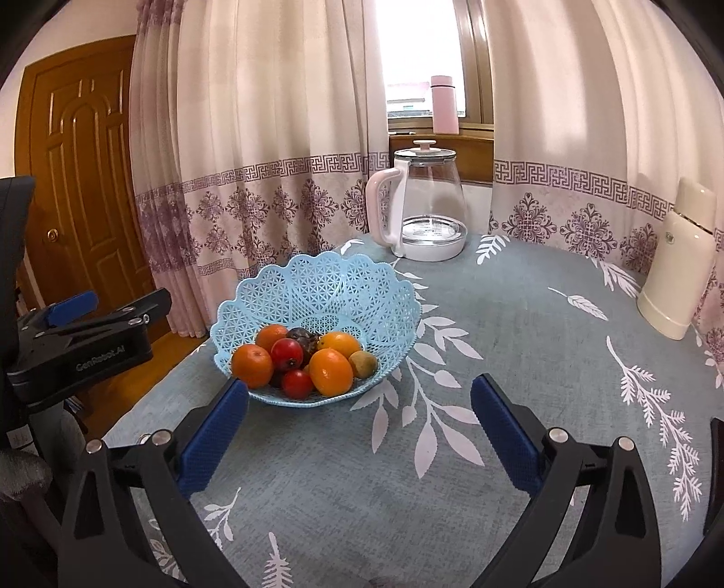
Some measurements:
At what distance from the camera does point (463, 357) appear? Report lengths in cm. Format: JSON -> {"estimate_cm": 27.7}
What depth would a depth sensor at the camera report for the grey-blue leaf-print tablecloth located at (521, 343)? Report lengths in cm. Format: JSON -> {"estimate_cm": 27.9}
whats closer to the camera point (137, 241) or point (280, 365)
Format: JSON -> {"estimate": "point (280, 365)"}
